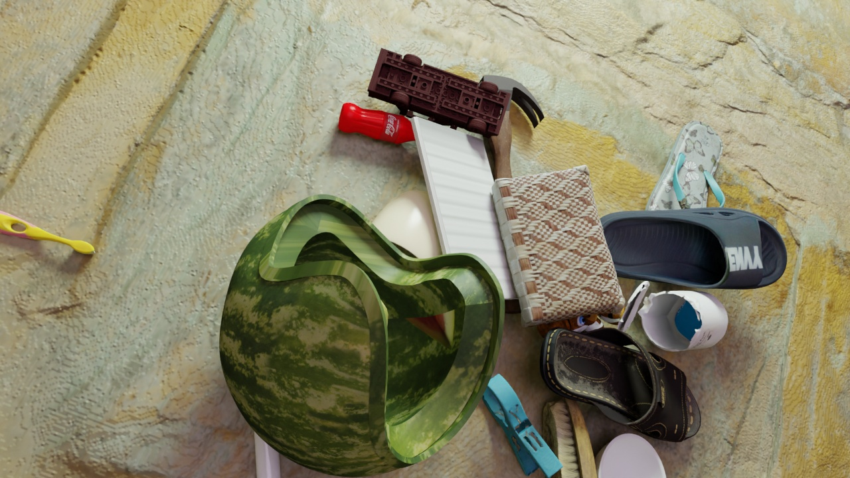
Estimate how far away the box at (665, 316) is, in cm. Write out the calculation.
Endpoints: (625, 310), (726, 329)
True span ≈ 12.9 cm
Span in the image = √((726 − 625)² + (329 − 310)²) = 103 px
Focal length ≈ 610 px
Distance = focal length × true span / span in the image = 610 × 12.9 / 103 = 76.4 cm
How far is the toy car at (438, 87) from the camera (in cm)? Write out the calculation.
Endpoints: (372, 74), (503, 116)
True span ≈ 17.4 cm
Span in the image = √((503 − 372)² + (116 − 74)²) = 138 px
Distance = focal length × true span / span in the image = 610 × 17.4 / 138 = 76.9 cm
